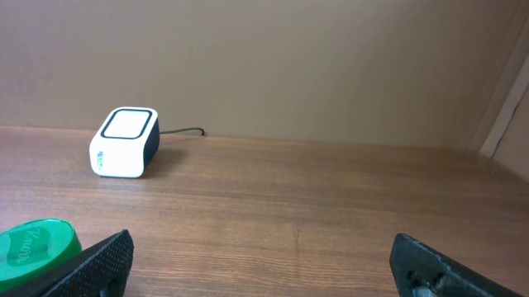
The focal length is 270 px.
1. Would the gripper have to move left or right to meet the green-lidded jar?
left
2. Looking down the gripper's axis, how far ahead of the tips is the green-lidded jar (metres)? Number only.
0.089
